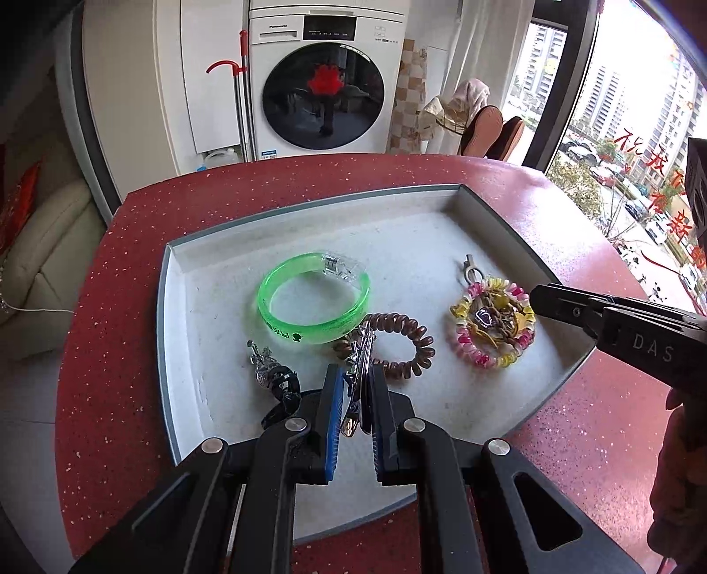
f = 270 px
Is pixel (214,409) in excess of 30 cm from the lens? Write 1 for yes and 0 for no.
Answer: 0
From this vantage point, how far off is pixel (216,422) in centimetres? Leave out the unit.
Answer: 13.7
What is the depth value of pixel (313,131) in centimetres? Leave out the unit.
Answer: 97.8
Along the viewing direction, how far away is pixel (442,500) in centimetres? Leave out the unit.
Answer: 4.8
Tell me how much more distant pixel (405,87) is than pixel (377,419). (Unit: centimetres) Leave out the unit.
Answer: 86.0
distance from camera to pixel (318,450) in centimetres? Leave out the unit.
Answer: 7.0
